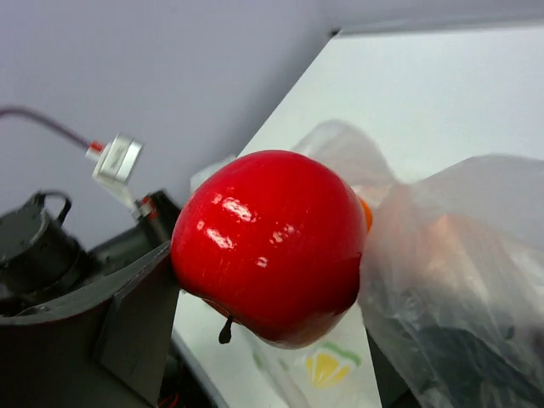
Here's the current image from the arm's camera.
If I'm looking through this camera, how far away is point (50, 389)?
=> approximately 6 cm
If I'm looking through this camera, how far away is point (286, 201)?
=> approximately 11 cm
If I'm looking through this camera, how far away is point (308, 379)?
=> approximately 39 cm
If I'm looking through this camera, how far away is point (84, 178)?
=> approximately 60 cm
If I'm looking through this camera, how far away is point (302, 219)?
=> approximately 11 cm
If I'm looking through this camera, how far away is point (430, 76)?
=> approximately 55 cm
